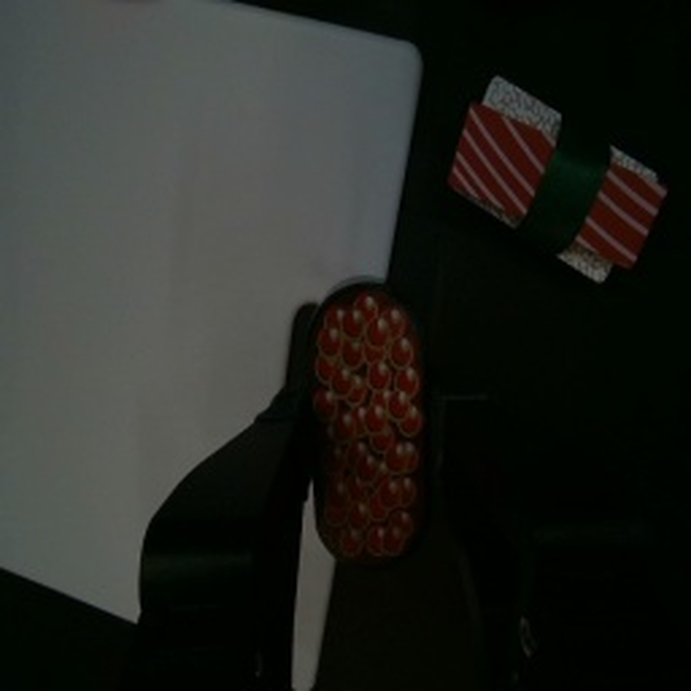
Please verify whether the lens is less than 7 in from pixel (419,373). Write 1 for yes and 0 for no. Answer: 1
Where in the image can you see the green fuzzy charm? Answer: This image doesn't seem to have a green fuzzy charm in it.
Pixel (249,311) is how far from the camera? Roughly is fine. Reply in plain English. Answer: The distance from the camera to pixel (249,311) is 10 in.
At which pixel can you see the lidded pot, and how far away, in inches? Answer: The camera can't see the lidded pot from here.
